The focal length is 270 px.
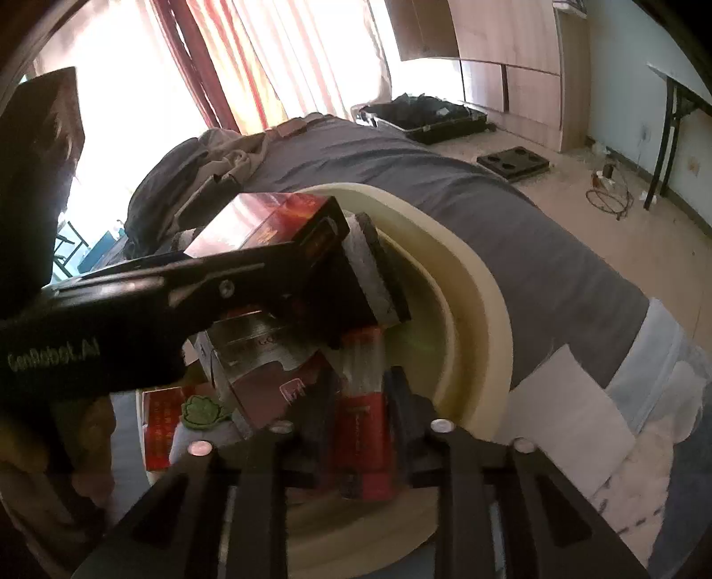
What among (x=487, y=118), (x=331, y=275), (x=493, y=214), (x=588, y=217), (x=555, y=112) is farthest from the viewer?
(x=487, y=118)

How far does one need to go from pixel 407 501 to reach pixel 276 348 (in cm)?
9.4

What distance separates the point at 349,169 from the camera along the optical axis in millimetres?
299

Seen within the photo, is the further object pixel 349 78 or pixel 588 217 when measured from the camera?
pixel 349 78

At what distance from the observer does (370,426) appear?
0.096 m

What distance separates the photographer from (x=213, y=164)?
36.3 centimetres

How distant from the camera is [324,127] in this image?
42.7 cm

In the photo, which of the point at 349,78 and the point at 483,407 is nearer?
the point at 483,407

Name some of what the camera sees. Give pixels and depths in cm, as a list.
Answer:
- white paper sheet (565, 414): 10.6 cm
- red lighter (363, 414): 10.0 cm

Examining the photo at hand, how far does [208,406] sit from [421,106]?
5.764 feet

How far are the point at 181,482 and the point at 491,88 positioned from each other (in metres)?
1.866

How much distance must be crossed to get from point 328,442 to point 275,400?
0.156ft

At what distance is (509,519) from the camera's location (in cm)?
4.8

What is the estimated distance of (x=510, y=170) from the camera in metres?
0.917

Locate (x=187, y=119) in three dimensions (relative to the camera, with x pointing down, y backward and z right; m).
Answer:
(-1.134, -1.154, -1.031)

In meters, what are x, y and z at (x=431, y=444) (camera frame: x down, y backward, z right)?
(0.041, -0.073, 0.022)

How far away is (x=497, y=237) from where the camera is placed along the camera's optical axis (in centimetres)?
18.2

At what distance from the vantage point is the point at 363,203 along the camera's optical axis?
0.673 ft
